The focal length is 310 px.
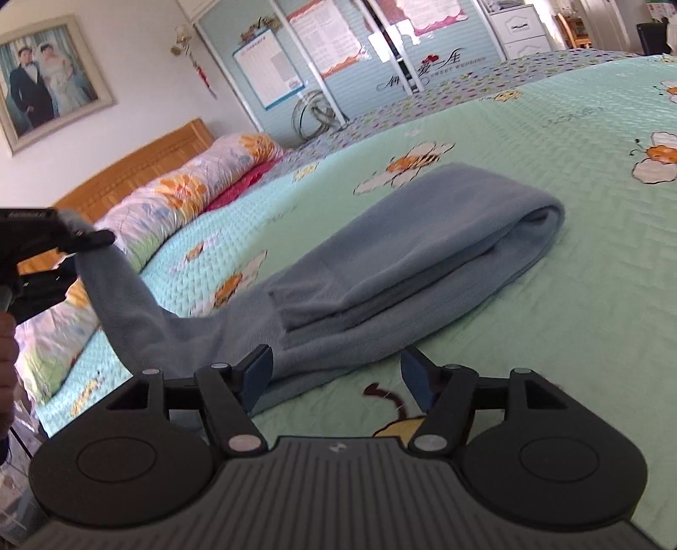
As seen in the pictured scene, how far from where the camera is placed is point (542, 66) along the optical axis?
73.4cm

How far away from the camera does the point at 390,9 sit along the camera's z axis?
1623 mm

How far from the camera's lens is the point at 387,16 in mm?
1671

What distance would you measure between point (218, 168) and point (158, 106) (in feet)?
3.25

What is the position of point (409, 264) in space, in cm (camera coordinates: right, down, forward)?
(4.2, -0.8, 18.8)

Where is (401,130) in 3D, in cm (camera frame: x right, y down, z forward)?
(15.1, -36.0, 70.9)

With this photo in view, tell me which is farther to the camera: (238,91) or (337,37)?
(238,91)

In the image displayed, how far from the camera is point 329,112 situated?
2.28 metres

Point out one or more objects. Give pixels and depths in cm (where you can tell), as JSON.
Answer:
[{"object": "framed portrait", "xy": [47, 81]}, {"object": "blue-grey garment", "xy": [423, 254], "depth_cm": 18.6}, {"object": "wooden headboard", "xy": [140, 161], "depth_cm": 132.0}, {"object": "wide bed", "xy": [593, 275], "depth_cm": 14.1}, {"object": "long floral bolster", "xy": [191, 199], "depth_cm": 108.1}]

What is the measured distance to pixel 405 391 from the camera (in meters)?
0.16

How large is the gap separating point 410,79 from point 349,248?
7.502 ft

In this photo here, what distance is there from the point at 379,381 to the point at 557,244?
149 millimetres

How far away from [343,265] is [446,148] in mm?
314

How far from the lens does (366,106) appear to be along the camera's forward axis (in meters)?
2.20

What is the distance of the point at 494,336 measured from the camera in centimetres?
15.4

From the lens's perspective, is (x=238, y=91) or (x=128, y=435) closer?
(x=128, y=435)

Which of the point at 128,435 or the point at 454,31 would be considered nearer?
the point at 128,435

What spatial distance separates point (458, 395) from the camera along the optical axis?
7.5 centimetres
